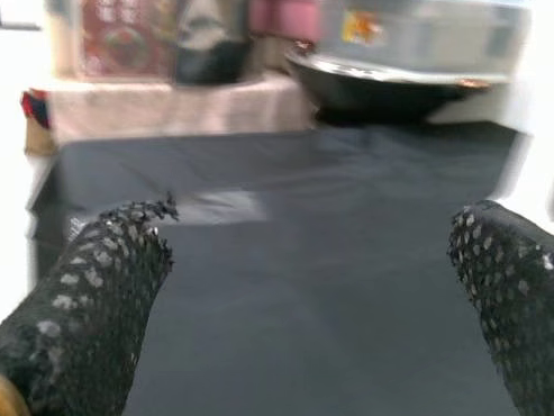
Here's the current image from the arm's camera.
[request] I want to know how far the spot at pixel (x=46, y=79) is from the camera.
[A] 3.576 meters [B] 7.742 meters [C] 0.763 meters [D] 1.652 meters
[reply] C
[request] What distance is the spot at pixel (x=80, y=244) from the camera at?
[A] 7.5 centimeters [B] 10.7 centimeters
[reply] A
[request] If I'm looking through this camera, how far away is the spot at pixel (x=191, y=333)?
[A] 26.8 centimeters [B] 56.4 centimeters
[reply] A
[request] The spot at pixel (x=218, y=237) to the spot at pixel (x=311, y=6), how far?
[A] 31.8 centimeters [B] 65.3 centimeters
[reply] B
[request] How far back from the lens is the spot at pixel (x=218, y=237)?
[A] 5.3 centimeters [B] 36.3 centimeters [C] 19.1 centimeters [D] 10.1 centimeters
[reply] B
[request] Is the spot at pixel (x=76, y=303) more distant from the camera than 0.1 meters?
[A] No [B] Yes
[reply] A
